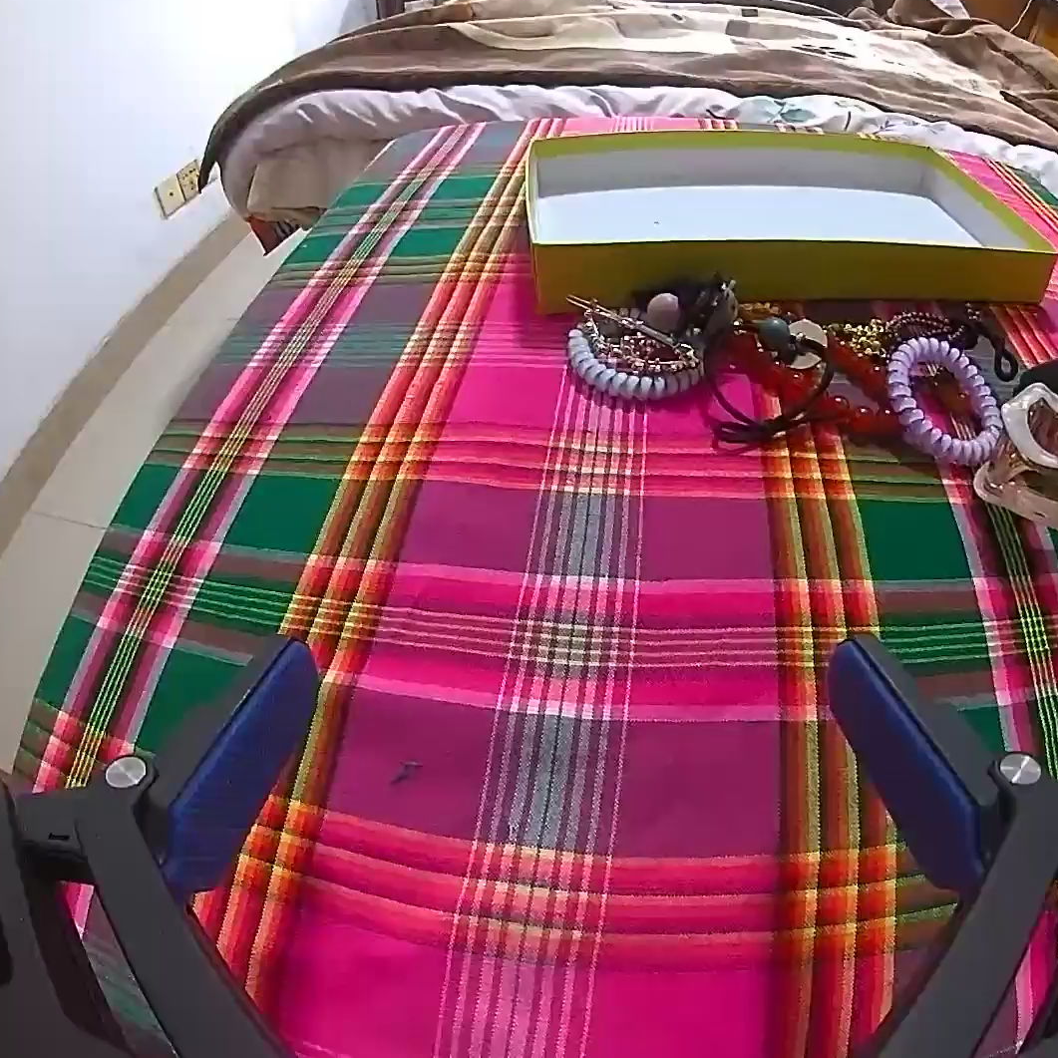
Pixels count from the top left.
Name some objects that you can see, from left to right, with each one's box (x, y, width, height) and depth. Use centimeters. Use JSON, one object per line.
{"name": "yellow-green box", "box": [526, 131, 531, 182], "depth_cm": 32.1}
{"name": "black hair tie", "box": [702, 322, 136, 124], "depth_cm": 20.7}
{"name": "red bead bracelet", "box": [730, 332, 172, 105], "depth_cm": 21.7}
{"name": "purple spiral hair tie", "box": [887, 337, 116, 130], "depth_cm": 19.1}

